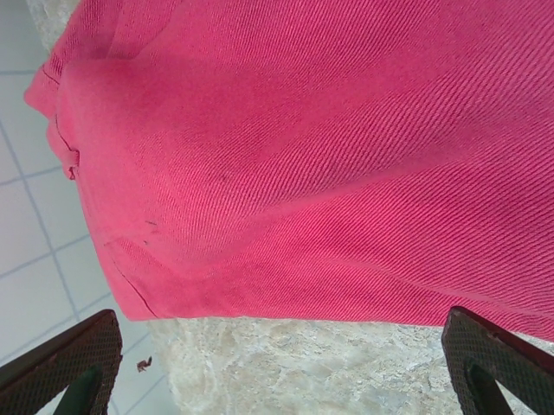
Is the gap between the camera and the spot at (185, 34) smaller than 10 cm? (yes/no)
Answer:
No
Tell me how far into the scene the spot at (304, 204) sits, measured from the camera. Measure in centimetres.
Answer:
Depth: 13.9 cm.
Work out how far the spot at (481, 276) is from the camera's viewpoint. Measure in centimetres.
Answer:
12.3 cm from the camera.
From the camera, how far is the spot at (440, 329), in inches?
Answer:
Depth: 6.6 in.
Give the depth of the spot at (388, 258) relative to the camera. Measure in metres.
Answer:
Around 0.135 m.
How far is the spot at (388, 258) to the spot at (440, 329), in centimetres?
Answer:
~6.4 cm
